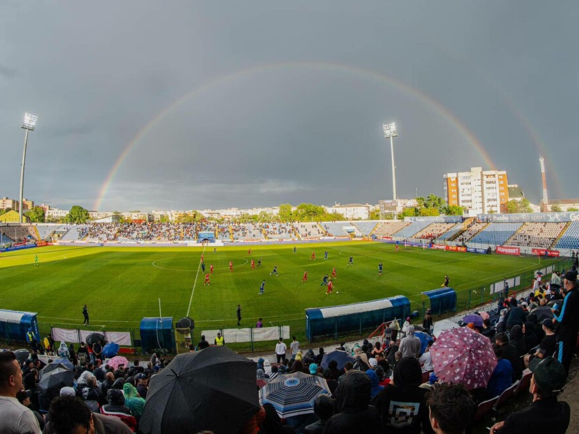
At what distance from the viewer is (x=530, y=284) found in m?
26.2

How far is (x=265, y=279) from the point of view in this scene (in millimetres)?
31738

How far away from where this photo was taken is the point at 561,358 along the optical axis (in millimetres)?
5950

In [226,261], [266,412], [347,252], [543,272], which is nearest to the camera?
[266,412]

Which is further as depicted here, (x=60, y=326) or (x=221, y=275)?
(x=221, y=275)

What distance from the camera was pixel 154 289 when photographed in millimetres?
27878

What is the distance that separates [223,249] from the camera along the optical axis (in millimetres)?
64164

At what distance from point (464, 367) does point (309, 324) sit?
41.1 ft

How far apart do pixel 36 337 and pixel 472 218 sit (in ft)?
250

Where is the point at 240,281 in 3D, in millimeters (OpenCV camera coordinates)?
(-4766, 6239, 30933)

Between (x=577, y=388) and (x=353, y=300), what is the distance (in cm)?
1796

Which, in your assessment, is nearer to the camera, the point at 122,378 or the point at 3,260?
the point at 122,378

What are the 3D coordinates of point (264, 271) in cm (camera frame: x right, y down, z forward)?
(-282, 620, 3666)

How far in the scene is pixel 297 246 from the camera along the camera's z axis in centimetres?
6655

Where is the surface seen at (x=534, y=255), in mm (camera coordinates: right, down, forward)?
(34208, 5397, 44666)

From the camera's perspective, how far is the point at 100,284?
96.8 feet

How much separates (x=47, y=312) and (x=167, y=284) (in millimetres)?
9688

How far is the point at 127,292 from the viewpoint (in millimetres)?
26634

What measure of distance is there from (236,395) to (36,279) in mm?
37706

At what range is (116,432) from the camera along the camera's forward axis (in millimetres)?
2932

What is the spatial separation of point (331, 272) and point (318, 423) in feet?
102

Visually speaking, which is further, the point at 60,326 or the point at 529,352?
the point at 60,326

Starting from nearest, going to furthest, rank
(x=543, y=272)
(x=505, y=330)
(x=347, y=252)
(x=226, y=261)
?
(x=505, y=330) < (x=543, y=272) < (x=226, y=261) < (x=347, y=252)
